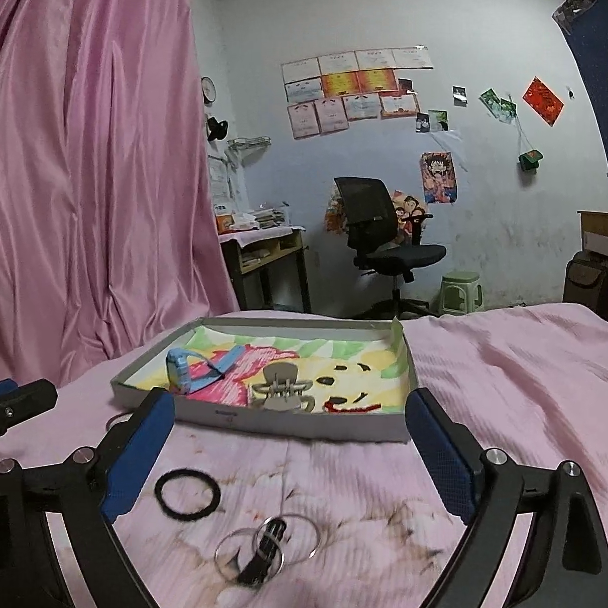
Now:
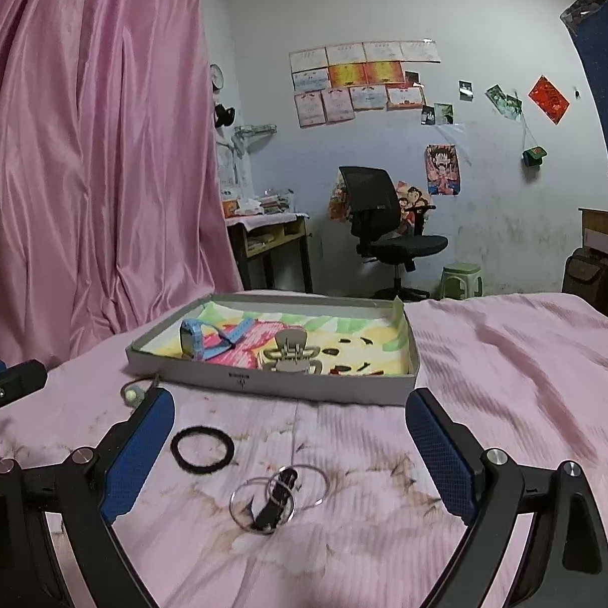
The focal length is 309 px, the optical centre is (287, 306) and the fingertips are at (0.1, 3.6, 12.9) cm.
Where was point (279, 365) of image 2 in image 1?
[268, 402]
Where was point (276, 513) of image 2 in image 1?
[263, 567]
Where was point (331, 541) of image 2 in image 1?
[320, 600]
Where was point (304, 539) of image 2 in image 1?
[291, 598]
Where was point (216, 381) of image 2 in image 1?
[203, 417]
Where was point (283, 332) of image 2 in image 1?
[273, 364]
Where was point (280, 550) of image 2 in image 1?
out of view
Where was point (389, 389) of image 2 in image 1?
[386, 425]
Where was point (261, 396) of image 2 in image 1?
[250, 434]
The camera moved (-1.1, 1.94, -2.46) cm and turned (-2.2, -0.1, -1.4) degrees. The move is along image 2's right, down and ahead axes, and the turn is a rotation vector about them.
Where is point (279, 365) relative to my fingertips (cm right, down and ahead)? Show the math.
In image 1: (268, 402)
Lens distortion: too large to triangulate
Depth by eye: about 29.9 cm
Right of the camera = (x - centre x) * depth / focal length = (279 - 287) * 29.9 / 309 = -0.8 cm
Down from the camera = (y - centre y) * depth / focal length = (365 - 306) * 29.9 / 309 = 5.7 cm
Offset = (right, down, depth) - fingertips = (-0.8, 5.7, 29.9) - (0.1, 3.6, 12.9) = (-0.9, 2.1, 17.0) cm
Between the fingers? no
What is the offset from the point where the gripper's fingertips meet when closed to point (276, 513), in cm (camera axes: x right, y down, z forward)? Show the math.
In image 1: (263, 567)
Lens distortion: too large to triangulate
Depth by eye: about 17.1 cm
Right of the camera: about -0.7 cm
Down from the camera: about 13.6 cm
Offset = (right, down, depth) - fingertips = (-0.7, 13.6, 17.1) - (0.1, 3.6, 12.9) = (-0.8, 10.0, 4.2) cm
Between the fingers? no
